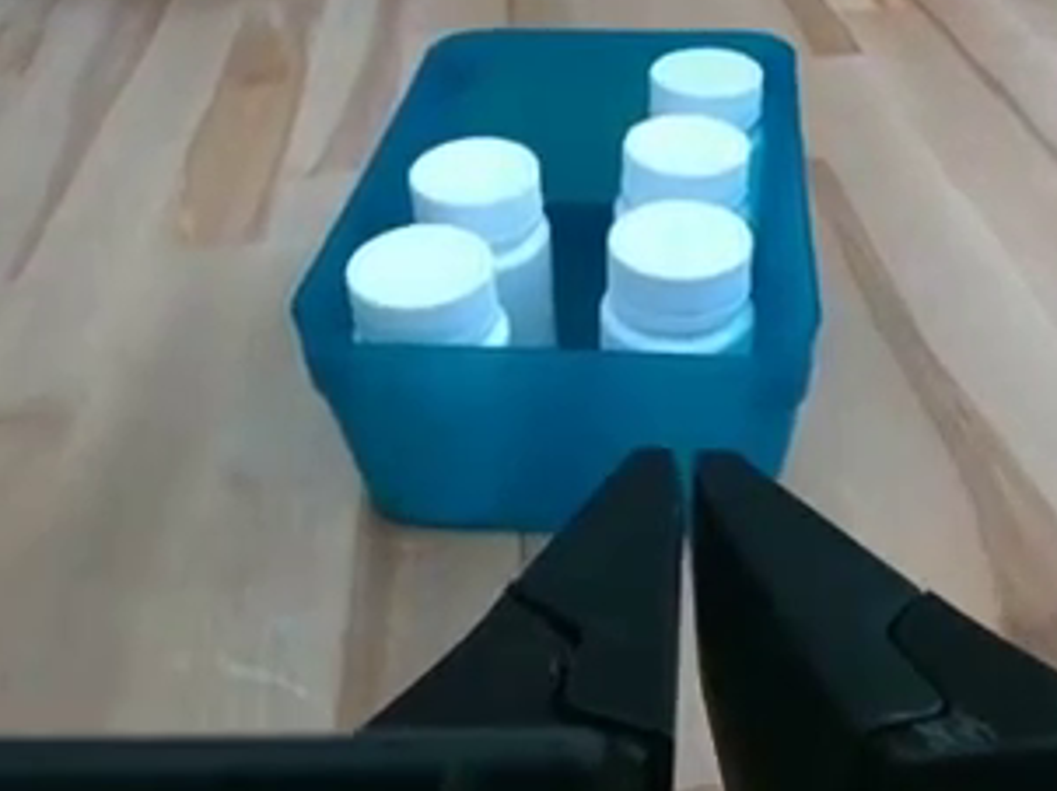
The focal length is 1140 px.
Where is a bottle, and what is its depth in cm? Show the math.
Location: (680, 246)
Endpoints: (607, 276), (750, 276)
Span in the image = 750 − 607 = 143 px
Physical span ≈ 3.5 cm
Depth = focal length × physical span / span in the image = 1140 × 3.5 / 143 = 27.9 cm
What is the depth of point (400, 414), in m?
0.270
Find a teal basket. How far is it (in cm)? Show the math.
Location: (484, 428)
Endpoints: (302, 281), (817, 281)
Span in the image = 817 − 302 = 515 px
Physical span ≈ 12.9 cm
Depth = focal length × physical span / span in the image = 1140 × 12.9 / 515 = 28.6 cm
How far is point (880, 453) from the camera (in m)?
0.323
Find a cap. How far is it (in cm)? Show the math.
Location: (477, 180)
Endpoints: (411, 192), (540, 192)
Span in the image = 540 − 411 = 129 px
Physical span ≈ 3.5 cm
Depth = focal length × physical span / span in the image = 1140 × 3.5 / 129 = 30.9 cm
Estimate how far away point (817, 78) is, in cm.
52.5
